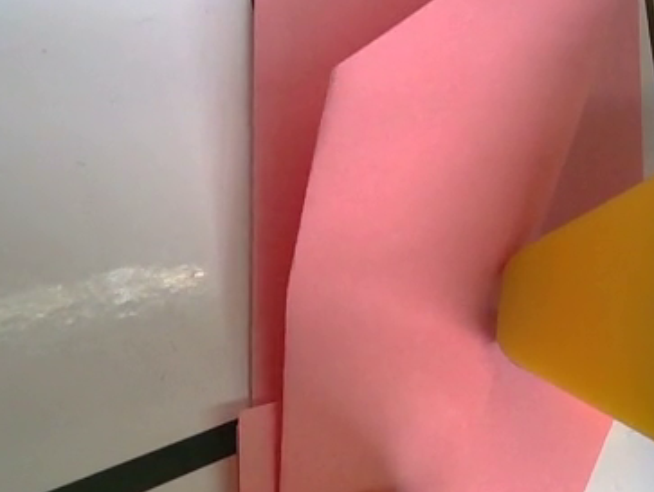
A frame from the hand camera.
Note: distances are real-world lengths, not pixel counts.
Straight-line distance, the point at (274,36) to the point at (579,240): 2 inches.
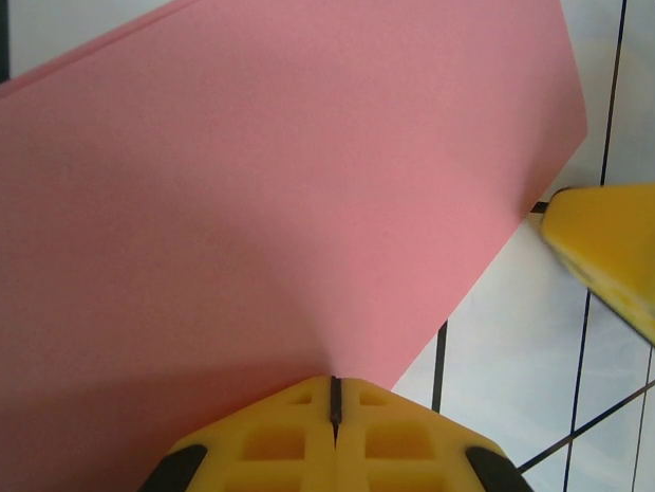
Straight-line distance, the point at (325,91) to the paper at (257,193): 1 inch.
